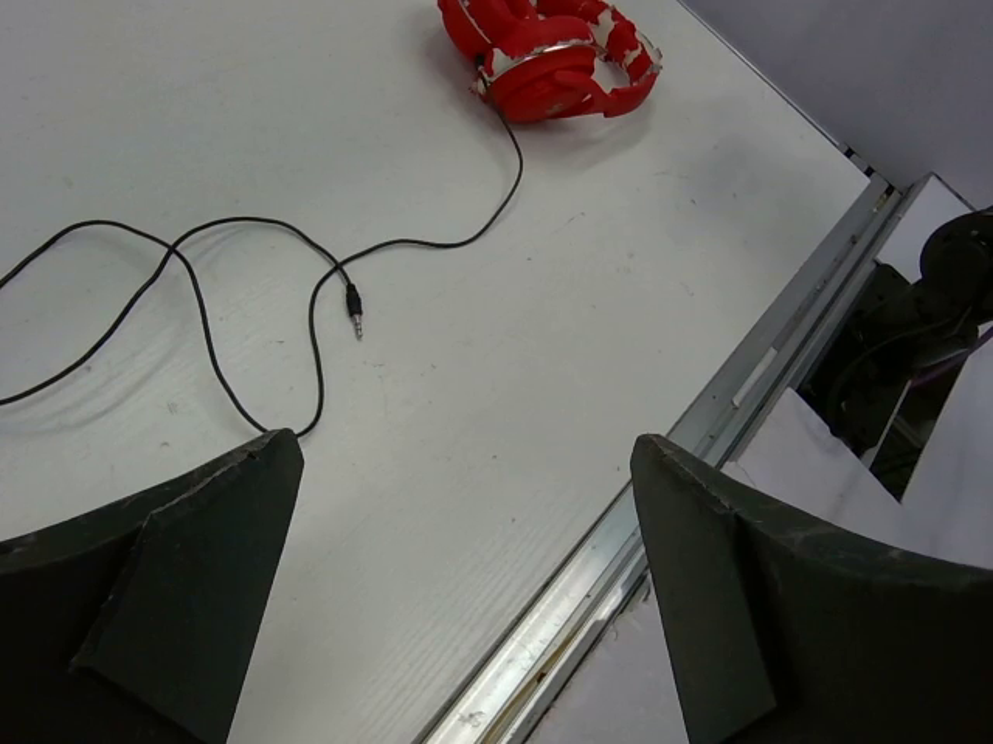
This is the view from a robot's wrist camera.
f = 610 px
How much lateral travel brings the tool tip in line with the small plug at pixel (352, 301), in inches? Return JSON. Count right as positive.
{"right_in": -2.9}
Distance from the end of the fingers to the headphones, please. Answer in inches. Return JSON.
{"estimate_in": 14.3}
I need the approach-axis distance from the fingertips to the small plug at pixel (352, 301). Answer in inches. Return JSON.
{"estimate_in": 7.2}
